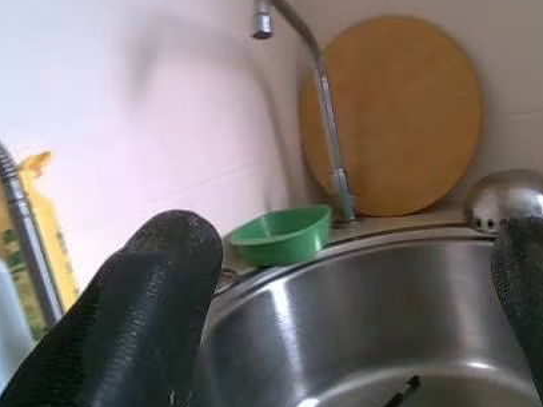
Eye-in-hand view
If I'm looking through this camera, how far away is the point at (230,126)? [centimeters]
73.3 centimeters

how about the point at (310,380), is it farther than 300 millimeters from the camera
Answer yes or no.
yes

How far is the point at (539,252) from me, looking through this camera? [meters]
0.084 meters

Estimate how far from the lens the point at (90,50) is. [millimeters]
584 millimeters

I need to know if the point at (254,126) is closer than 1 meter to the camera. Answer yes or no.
yes

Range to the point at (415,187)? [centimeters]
73.2 centimeters

